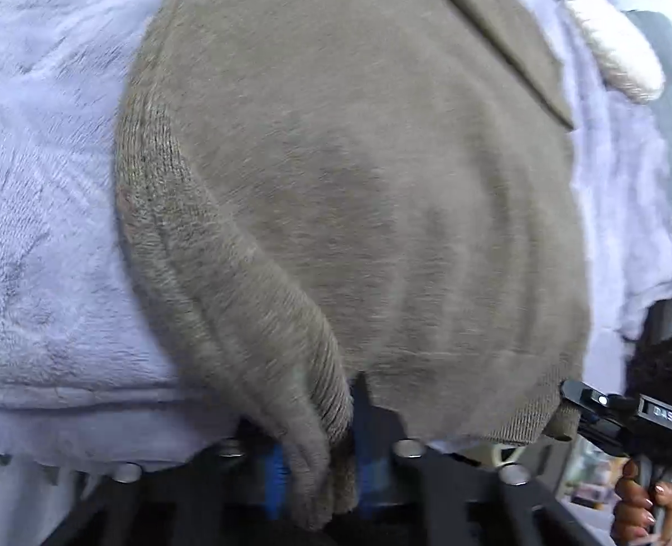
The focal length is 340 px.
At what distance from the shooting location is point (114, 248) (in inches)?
3.43

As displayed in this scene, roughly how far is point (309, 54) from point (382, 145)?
2.05 inches

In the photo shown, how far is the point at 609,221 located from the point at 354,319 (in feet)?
1.797

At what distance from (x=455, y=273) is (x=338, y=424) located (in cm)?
9.8

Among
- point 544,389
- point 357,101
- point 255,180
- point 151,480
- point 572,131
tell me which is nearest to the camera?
point 151,480

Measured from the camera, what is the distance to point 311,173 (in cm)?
12.4

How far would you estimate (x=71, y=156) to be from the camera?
7.5 centimetres

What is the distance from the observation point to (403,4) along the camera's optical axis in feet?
0.555

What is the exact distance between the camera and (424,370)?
0.156 meters

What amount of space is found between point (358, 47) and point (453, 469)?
173 millimetres

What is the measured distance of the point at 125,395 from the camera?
0.309 feet

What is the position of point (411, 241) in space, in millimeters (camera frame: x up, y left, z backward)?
(14, -33, -145)

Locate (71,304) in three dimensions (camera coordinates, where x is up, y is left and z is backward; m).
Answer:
(-0.009, 0.079, -0.081)

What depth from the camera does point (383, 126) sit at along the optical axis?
0.144 m

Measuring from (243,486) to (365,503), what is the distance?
2.7 centimetres

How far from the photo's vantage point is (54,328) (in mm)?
77

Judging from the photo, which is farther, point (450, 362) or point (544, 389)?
point (544, 389)

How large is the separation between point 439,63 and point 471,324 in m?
0.156

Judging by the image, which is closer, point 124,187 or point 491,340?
point 124,187

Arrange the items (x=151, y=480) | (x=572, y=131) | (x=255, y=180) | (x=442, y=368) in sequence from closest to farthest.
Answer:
(x=151, y=480), (x=255, y=180), (x=442, y=368), (x=572, y=131)

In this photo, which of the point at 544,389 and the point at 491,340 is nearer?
the point at 491,340

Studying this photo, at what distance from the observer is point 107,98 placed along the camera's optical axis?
3.12 inches

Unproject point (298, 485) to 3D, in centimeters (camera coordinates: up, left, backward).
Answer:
(-6.4, 1.1, -9.0)
